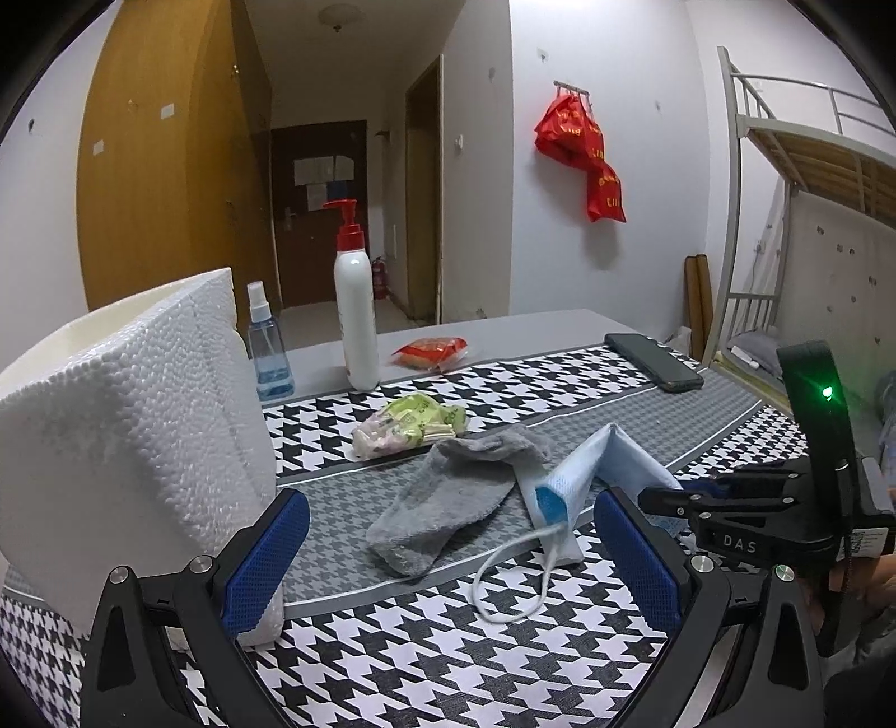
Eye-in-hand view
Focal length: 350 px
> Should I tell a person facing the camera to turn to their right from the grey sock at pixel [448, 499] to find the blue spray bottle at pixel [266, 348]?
Yes
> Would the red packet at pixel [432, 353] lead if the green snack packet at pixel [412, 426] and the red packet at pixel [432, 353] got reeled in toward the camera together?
No
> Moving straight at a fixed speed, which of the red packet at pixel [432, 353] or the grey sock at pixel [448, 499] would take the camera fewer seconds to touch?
The grey sock
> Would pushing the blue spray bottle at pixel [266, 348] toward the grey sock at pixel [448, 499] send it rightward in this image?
Yes
